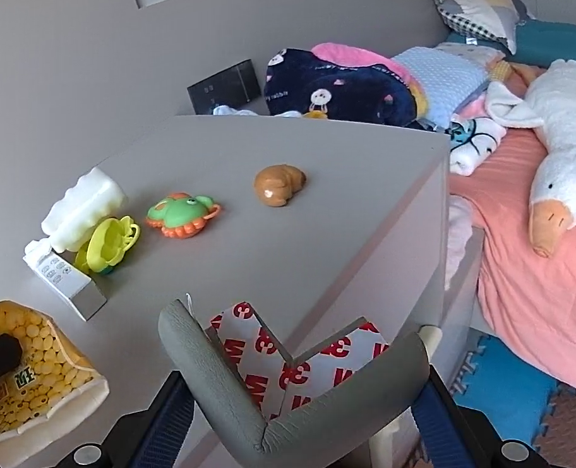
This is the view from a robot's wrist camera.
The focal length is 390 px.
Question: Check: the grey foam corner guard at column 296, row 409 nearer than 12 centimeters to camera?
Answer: Yes

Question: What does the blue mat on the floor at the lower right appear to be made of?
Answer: Interlocking foam

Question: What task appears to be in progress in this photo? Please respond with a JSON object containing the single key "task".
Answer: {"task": "handling a grey V-shaped corner guard near the edge of a table"}

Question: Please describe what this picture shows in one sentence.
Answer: A gripper holds a grey V-shaped piece with red and white lettered backing near the edge of a grey table scattered with small objects, beside a bed with a pink sheet, pillows and a white plush toy.

